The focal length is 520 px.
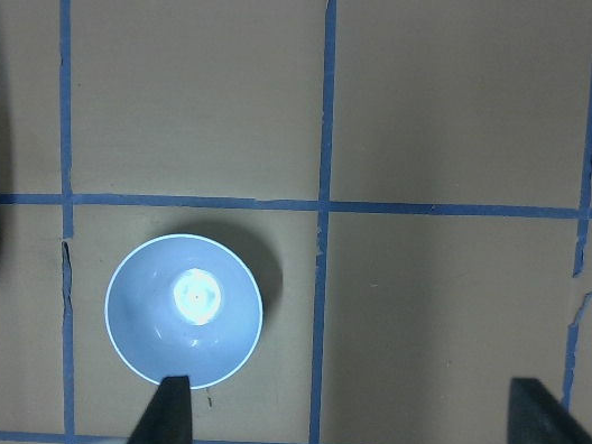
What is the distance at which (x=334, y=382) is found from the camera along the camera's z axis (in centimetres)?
51.1

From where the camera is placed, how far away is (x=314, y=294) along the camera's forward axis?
50.1 centimetres

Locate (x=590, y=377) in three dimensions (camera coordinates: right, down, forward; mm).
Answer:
(282, 149, 500)

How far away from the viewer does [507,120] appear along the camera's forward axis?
1.550 feet

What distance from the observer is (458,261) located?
490mm

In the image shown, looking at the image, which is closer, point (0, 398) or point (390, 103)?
point (390, 103)

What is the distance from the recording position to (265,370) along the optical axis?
0.513 m

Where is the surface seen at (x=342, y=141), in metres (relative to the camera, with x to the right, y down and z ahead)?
(0.043, -0.074, 0.480)

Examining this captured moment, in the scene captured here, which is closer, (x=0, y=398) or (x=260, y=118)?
(x=260, y=118)

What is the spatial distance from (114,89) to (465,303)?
1.269 feet

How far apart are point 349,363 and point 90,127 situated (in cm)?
33.5

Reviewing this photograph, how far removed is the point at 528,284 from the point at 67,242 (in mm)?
442

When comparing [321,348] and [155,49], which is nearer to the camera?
[155,49]

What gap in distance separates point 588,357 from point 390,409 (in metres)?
0.194

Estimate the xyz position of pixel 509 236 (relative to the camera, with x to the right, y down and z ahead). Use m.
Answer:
(0.199, 0.013, 0.486)

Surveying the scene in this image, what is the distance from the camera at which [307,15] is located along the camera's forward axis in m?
0.466

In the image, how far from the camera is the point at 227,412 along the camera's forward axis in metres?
0.520

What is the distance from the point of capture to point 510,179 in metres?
0.479

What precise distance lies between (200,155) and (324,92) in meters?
0.130

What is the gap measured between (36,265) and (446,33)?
1.460 ft

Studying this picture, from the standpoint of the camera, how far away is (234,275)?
483 millimetres
